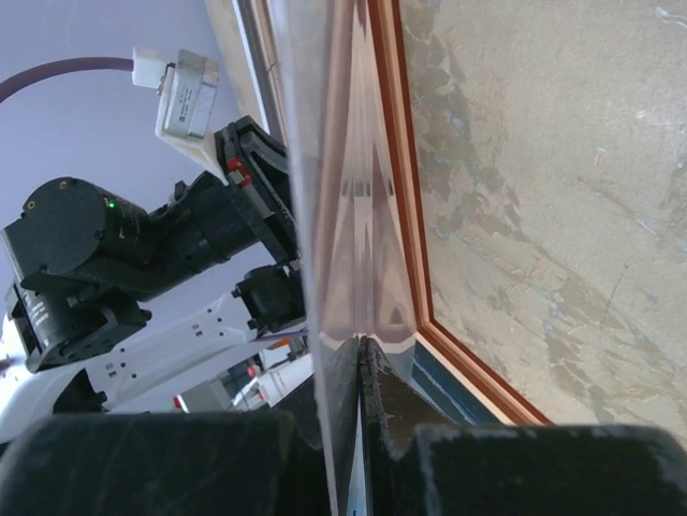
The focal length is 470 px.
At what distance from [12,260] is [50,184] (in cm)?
4.9

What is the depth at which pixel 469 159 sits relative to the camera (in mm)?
296

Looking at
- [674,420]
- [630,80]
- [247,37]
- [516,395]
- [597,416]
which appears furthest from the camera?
[247,37]

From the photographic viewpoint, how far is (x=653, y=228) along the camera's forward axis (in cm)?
20.0

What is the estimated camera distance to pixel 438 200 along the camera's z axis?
352mm

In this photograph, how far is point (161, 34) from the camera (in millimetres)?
704

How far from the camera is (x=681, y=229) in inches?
7.41

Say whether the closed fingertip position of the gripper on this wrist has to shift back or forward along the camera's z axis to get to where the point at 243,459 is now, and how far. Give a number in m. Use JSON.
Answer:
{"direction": "back", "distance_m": 0.116}

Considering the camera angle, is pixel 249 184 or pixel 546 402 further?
pixel 546 402

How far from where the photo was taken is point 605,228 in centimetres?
22.3

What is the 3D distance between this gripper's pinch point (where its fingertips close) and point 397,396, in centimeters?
5.8

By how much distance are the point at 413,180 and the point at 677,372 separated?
0.215m

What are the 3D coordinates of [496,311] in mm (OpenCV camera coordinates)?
(116, 40, 346)

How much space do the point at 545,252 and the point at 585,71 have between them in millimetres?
107

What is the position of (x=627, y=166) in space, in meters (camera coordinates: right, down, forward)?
(0.125, -0.040, 0.198)

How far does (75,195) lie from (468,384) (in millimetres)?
328

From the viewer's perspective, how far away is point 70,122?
70.5 cm

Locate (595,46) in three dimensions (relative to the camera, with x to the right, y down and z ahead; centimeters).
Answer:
(10.5, -8.8, 18.8)

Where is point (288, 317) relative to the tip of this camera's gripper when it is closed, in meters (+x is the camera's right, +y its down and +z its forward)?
(-0.079, 0.052, 0.481)

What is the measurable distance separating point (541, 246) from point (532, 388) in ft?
0.441

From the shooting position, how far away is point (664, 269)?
203 millimetres

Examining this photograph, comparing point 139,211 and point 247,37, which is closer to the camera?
point 139,211

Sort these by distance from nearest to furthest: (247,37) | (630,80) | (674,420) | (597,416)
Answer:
(630,80)
(674,420)
(597,416)
(247,37)

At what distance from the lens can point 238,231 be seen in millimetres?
331

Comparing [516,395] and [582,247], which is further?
[516,395]

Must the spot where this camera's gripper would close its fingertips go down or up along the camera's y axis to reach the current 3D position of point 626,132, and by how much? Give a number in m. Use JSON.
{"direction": "up", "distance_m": 0.081}

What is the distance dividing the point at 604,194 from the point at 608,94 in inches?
1.84
